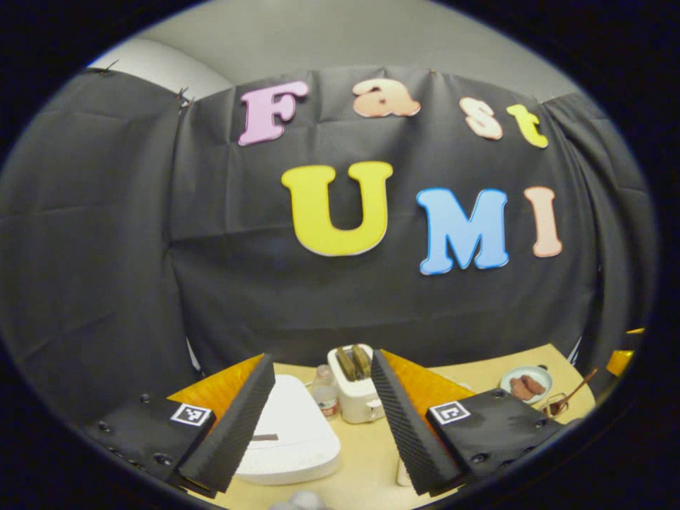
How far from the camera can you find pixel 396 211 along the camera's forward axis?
0.698 metres

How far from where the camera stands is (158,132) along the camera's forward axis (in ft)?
2.038

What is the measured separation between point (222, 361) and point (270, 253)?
24.30 inches

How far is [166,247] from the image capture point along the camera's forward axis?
730 mm

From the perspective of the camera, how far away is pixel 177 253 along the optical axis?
29.44 inches

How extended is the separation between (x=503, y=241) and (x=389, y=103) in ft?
2.339

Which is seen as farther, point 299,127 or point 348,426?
point 299,127

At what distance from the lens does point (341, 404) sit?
0.443 meters

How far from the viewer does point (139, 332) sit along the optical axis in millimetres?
547

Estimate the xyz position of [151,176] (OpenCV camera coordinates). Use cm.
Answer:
(-76.9, -38.1, 63.6)

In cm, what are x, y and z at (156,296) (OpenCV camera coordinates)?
(-71.5, 18.4, 65.7)

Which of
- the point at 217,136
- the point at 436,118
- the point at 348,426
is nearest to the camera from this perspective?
the point at 348,426

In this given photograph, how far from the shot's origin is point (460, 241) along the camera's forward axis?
69.2 centimetres

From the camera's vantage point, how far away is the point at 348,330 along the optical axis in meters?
0.761

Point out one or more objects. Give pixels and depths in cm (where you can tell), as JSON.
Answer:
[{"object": "rice cooker", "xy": [292, 439]}, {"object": "small bottle", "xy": [326, 397], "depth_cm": 43.4}, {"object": "counter", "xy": [363, 460]}, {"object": "toaster", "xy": [355, 393], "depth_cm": 43.3}, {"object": "wire chopstick holder", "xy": [553, 407]}]

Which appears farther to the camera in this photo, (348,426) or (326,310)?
(326,310)

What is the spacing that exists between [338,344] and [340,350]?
185 mm

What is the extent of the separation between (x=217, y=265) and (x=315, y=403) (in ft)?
2.057
